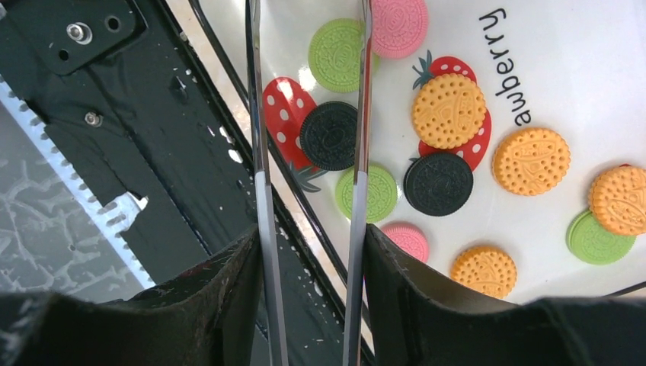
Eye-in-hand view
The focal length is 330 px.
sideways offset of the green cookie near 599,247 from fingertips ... Right 209 mm.
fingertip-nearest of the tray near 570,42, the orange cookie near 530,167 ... The orange cookie.
